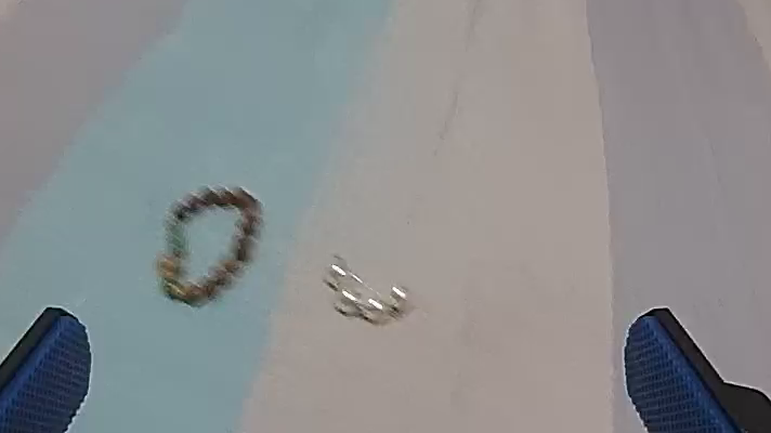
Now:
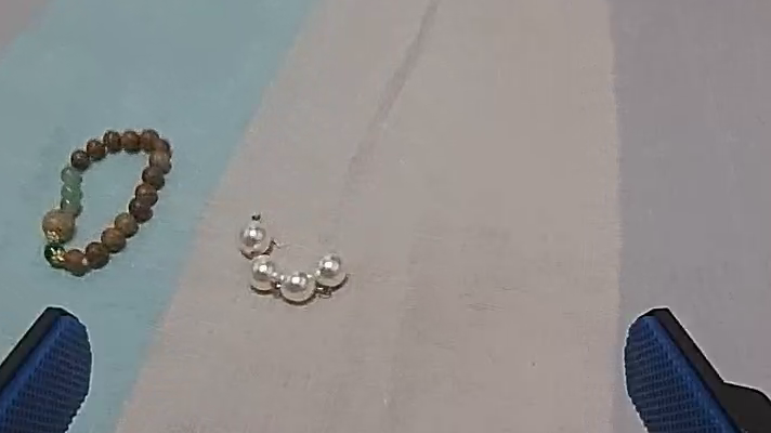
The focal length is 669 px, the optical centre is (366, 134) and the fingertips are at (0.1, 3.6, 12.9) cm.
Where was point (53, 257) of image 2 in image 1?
[171, 290]
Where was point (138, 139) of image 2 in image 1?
[229, 195]
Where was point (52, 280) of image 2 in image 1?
[171, 310]
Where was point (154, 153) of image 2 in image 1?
[245, 207]
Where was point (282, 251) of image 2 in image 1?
[360, 282]
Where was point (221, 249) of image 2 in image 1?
[309, 282]
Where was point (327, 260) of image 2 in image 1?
[398, 289]
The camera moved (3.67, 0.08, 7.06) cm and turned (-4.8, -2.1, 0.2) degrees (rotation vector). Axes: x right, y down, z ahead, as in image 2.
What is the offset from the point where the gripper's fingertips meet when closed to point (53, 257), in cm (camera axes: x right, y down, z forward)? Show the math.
In image 1: (171, 290)
Lens distortion: too large to triangulate
Depth ~ 22.1 cm
Right of the camera ~ -11.4 cm
Down from the camera ~ 4.4 cm
From the fingertips = (right, down, depth) - fingertips = (-11.4, 4.4, 22.1) - (0.1, 3.6, 12.9) = (-11.5, 0.8, 9.2) cm
Between the fingers? no
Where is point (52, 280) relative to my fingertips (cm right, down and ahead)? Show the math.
In image 1: (171, 310)
Lens distortion: too large to triangulate
Depth ~ 22.0 cm
Right of the camera ~ -11.4 cm
Down from the camera ~ 5.3 cm
From the fingertips = (right, down, depth) - fingertips = (-11.4, 5.3, 22.0) - (0.1, 3.6, 12.9) = (-11.5, 1.7, 9.1) cm
Between the fingers? no
